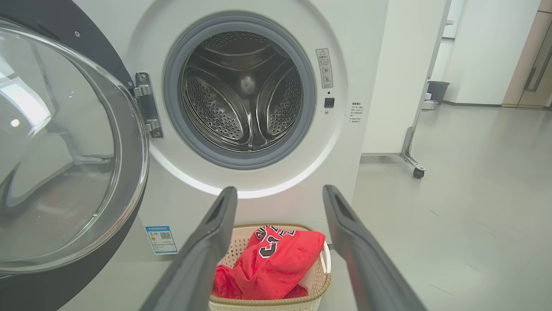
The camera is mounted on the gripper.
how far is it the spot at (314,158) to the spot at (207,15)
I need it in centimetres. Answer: 38.6
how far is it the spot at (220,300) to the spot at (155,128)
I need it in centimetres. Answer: 39.2
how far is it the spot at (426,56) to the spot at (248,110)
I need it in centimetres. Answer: 101.8
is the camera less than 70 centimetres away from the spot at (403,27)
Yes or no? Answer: No.
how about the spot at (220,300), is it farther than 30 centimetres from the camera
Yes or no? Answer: Yes.
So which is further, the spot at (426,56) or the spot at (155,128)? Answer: spot at (426,56)
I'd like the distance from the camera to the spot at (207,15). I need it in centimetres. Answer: 42.7
